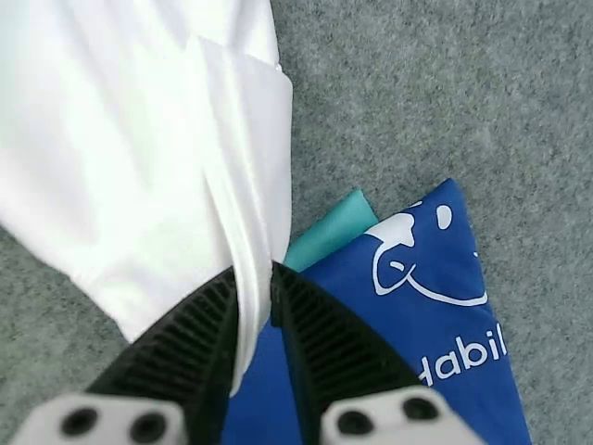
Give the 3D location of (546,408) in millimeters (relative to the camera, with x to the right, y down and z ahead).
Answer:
(176, 132, 290)

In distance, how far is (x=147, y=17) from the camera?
5.91 inches

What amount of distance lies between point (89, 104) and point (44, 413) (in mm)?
113

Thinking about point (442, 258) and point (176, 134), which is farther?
point (442, 258)

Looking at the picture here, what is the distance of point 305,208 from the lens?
0.203 m

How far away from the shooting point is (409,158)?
0.211 meters

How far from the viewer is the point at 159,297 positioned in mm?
151

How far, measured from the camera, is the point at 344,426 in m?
0.074

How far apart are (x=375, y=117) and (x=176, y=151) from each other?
98 mm

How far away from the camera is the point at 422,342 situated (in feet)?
0.693

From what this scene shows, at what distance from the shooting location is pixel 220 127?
0.142m

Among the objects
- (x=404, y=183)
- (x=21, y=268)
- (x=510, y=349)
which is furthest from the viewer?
(x=510, y=349)

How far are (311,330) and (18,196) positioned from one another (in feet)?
0.388

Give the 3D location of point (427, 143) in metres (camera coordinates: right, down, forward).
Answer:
(0.068, -0.037, 0.212)

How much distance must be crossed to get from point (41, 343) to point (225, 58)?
147 mm

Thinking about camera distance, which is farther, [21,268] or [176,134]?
[21,268]

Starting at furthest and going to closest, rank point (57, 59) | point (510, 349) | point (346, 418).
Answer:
point (510, 349)
point (57, 59)
point (346, 418)

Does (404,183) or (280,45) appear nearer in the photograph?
(280,45)

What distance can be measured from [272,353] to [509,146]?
0.163m

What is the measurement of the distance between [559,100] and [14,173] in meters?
0.258

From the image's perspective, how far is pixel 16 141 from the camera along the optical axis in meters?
0.149

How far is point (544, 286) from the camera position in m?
0.260

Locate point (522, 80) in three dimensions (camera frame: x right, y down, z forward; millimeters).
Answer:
(118, -70, 217)
